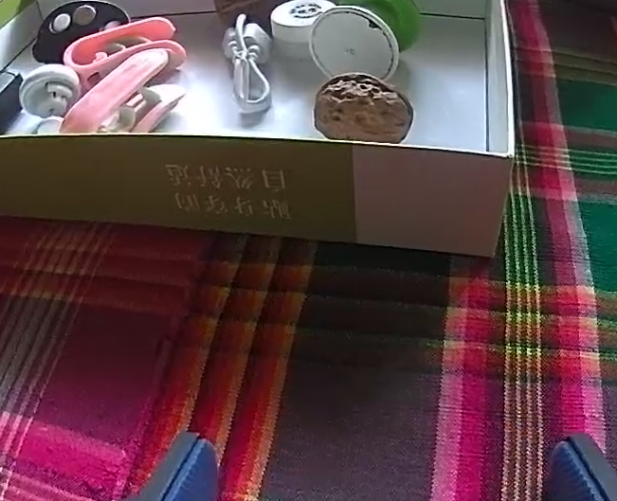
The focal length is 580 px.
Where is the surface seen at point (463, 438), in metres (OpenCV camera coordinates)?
(0.034, 0.042, 0.122)

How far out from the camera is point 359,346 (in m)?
0.14

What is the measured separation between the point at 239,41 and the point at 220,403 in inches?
5.73

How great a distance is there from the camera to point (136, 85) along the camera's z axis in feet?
0.62

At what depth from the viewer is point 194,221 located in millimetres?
167

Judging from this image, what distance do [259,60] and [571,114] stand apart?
0.404 ft

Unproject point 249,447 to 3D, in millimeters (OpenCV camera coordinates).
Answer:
(-14, 44, 126)

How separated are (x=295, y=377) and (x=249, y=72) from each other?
0.12 meters

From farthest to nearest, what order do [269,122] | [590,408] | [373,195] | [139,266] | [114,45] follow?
[114,45], [269,122], [139,266], [373,195], [590,408]

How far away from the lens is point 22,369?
5.78 inches

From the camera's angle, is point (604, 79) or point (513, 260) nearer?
point (513, 260)

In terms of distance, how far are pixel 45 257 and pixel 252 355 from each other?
8.1 cm

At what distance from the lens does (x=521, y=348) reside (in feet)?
0.44

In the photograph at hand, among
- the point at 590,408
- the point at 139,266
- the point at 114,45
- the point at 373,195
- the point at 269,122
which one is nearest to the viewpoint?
the point at 590,408

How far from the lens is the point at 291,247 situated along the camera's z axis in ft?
0.54

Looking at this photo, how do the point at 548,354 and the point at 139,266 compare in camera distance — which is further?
the point at 139,266

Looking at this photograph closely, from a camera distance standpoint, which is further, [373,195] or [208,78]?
[208,78]

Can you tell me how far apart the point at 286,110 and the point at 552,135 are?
95 millimetres

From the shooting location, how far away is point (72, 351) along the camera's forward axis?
14.9cm

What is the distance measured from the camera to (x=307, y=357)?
5.54 inches

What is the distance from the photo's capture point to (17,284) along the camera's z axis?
0.17 m

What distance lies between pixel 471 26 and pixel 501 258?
0.14 meters

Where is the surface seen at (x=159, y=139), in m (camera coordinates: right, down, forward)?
(-0.038, -0.029, 0.145)
